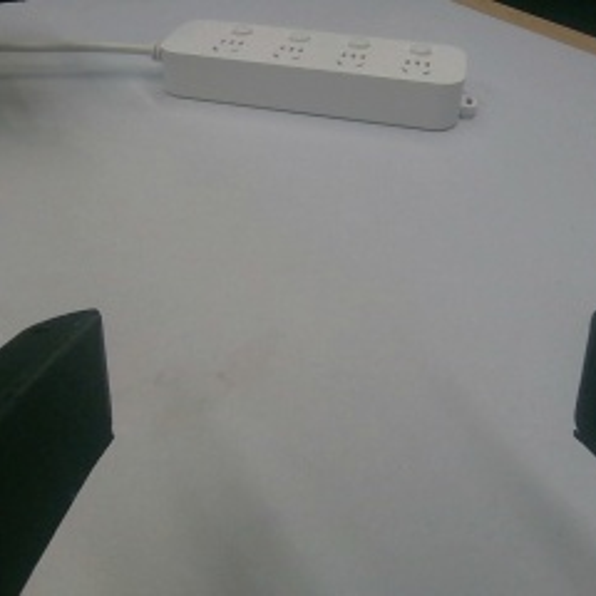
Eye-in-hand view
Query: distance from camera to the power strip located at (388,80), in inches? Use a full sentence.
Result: The estimated depth of the power strip located at (388,80) from the camera is 12.9 in.
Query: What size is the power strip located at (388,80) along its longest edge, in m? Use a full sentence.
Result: The longest side of the power strip located at (388,80) is approximately 0.196 m.
